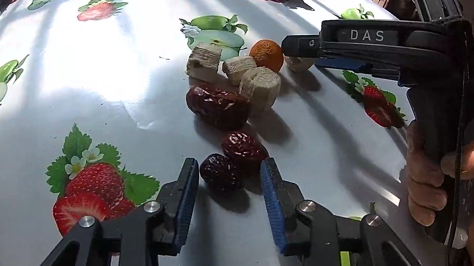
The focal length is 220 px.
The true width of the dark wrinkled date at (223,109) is 1.0 in.
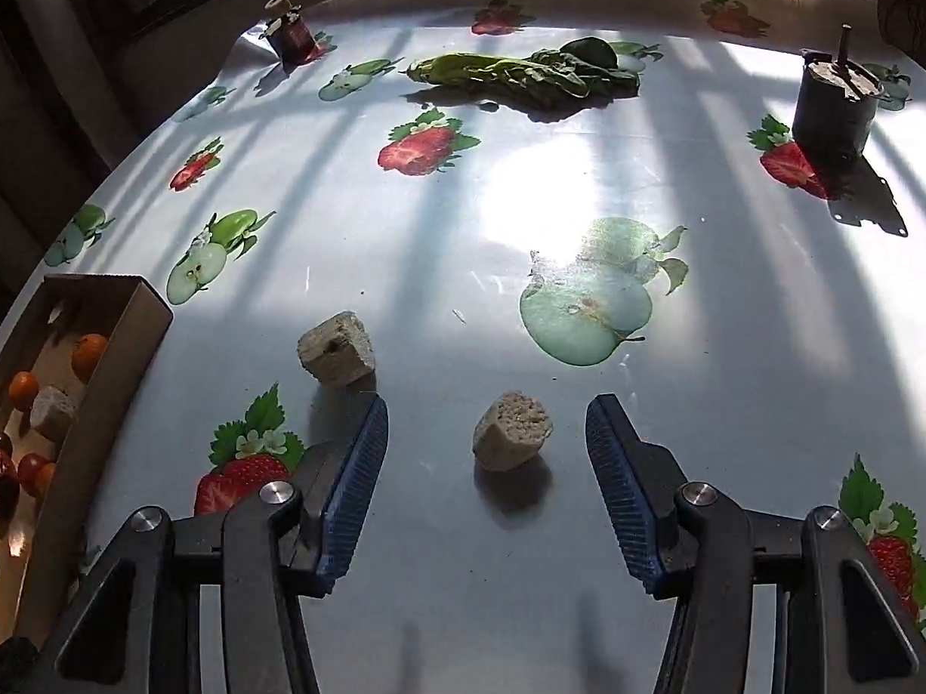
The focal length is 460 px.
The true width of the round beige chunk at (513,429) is 0.9 in.
